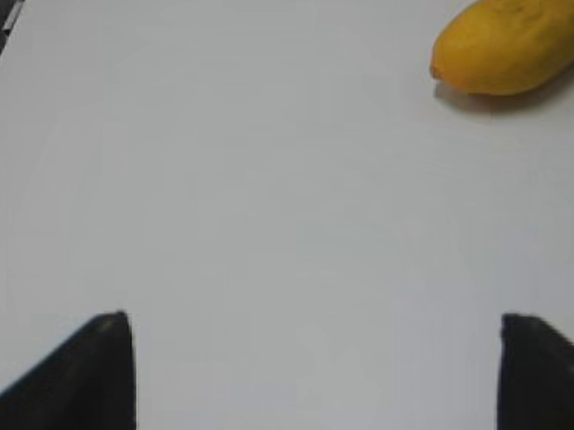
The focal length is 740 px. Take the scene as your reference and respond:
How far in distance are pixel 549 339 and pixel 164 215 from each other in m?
0.34

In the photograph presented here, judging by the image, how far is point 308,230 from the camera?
40.7 centimetres

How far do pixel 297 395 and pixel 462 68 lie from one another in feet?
0.65

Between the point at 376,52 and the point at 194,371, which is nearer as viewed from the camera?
the point at 194,371

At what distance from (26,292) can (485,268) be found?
241 millimetres

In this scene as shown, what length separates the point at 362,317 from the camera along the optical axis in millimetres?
374

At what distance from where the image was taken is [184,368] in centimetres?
36.7

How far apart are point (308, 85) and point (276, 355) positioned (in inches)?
7.32

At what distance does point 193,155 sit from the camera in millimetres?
447

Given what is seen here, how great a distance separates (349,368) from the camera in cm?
35.9

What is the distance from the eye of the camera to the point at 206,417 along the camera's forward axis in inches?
13.83

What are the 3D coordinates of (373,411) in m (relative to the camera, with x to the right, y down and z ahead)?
(0.040, 0.089, 0.346)

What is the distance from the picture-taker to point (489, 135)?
431 mm

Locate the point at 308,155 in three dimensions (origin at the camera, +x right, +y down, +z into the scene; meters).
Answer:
(0.013, -0.036, 0.439)

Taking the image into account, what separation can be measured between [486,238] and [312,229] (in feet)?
0.30

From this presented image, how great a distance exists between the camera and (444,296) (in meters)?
0.38

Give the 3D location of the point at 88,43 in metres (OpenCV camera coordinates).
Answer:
(-0.139, -0.121, 0.518)

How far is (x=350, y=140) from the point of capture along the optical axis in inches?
17.43

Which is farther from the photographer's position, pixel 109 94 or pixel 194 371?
pixel 109 94

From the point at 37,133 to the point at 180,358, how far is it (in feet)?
0.62
